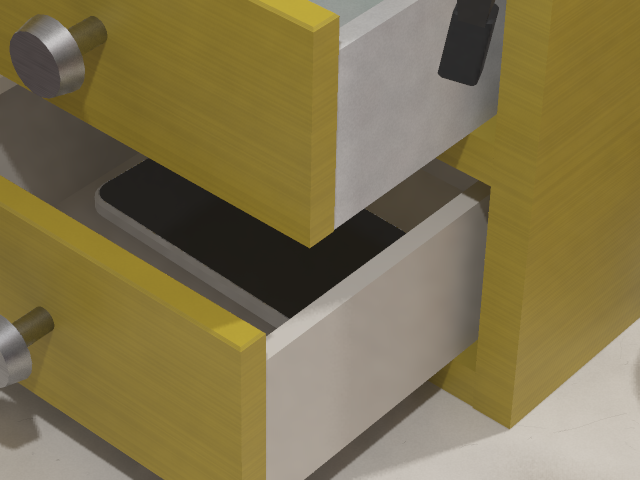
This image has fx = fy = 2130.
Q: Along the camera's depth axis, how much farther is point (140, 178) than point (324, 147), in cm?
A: 20.5
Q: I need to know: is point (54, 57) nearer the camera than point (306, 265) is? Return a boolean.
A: True
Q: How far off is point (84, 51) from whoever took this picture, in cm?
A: 69.8
